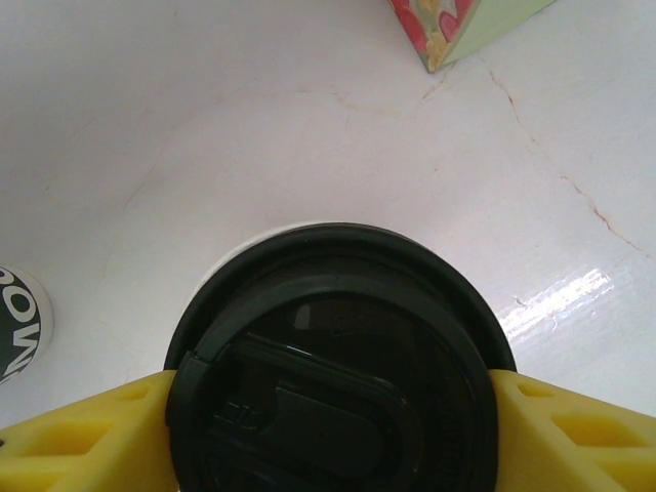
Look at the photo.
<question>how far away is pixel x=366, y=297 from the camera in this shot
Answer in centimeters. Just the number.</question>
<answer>8.4</answer>
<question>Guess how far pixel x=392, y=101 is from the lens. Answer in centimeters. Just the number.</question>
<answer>20.7</answer>
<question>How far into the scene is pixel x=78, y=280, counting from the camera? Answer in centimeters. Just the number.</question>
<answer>22.1</answer>
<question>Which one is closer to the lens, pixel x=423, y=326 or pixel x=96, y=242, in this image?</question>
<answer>pixel x=423, y=326</answer>
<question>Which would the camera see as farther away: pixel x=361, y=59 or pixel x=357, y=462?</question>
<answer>pixel x=361, y=59</answer>
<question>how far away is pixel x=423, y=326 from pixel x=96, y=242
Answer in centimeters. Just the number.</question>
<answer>20.1</answer>
